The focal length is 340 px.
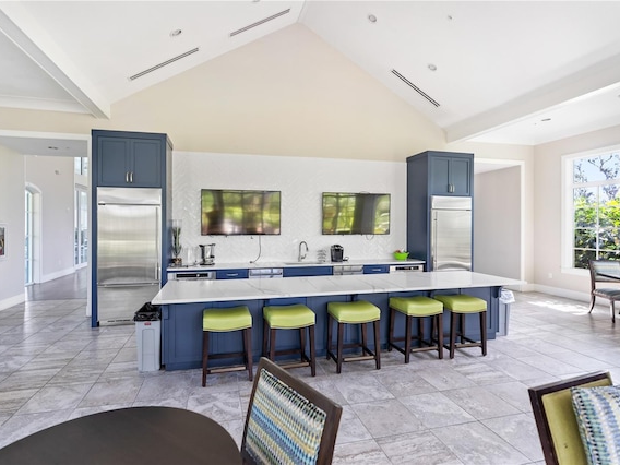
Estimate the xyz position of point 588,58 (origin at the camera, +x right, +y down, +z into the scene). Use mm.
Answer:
(3197, -2000, 3983)

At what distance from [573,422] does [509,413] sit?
168cm

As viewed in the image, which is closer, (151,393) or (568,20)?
(151,393)

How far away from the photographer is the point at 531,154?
7158 millimetres

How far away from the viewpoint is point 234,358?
315cm

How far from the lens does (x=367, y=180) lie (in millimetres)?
6096

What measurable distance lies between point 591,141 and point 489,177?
80.1 inches

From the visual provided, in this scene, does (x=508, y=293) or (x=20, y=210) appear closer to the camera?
(x=508, y=293)

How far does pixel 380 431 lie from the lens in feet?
7.38

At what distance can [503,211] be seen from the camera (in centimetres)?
754

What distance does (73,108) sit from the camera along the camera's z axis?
15.7 ft

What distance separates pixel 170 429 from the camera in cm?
112

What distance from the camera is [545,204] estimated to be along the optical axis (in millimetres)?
6916

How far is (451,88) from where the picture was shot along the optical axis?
17.9 feet

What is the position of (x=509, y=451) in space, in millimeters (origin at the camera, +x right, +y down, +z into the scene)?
(1207, 1330, 2091)

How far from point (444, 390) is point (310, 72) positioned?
201 inches

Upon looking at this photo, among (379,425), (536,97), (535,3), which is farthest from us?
(536,97)

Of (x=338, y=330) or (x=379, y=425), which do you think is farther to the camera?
(x=338, y=330)

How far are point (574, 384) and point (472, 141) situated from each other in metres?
6.44

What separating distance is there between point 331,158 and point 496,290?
3284 mm

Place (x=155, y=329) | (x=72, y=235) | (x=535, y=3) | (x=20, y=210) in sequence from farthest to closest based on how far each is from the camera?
(x=72, y=235), (x=20, y=210), (x=535, y=3), (x=155, y=329)

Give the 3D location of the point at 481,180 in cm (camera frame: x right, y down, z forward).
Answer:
(409, -124, 820)

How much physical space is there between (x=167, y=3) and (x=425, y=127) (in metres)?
4.72
